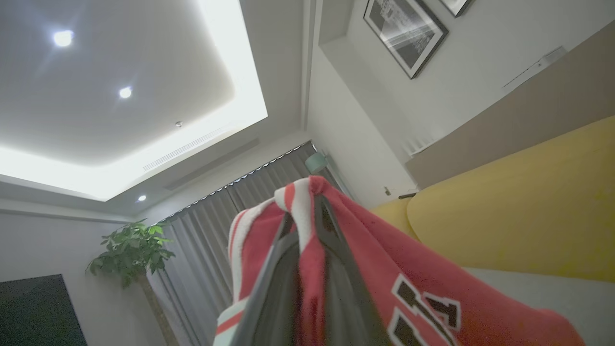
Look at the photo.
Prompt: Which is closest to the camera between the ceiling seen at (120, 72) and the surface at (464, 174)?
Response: surface at (464, 174)

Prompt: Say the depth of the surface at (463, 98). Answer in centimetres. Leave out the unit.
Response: 136.8

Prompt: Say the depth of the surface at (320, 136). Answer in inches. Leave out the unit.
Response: 133.2

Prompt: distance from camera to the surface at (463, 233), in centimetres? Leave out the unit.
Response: 106.9

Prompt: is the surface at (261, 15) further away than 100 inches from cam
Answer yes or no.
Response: no

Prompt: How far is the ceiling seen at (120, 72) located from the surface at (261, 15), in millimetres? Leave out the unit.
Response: 1174

